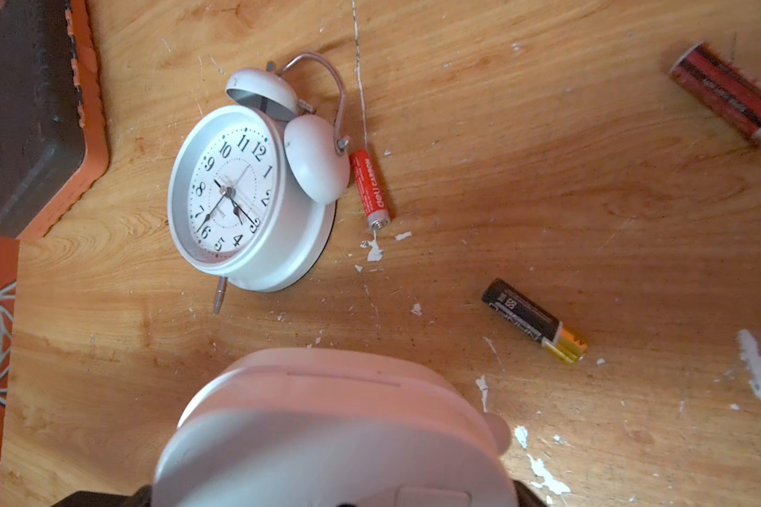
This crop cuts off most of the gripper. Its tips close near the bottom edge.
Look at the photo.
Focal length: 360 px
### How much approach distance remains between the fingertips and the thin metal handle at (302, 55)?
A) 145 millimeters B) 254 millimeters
B

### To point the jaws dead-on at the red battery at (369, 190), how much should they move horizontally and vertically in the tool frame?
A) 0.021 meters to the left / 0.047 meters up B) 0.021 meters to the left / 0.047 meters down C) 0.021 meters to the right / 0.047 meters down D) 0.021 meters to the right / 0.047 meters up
D

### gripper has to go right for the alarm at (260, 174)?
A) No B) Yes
A

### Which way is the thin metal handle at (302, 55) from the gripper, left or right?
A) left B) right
A

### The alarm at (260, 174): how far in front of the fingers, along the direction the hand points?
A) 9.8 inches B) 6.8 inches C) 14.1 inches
B

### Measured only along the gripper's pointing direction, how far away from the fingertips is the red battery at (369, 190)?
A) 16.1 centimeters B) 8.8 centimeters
A

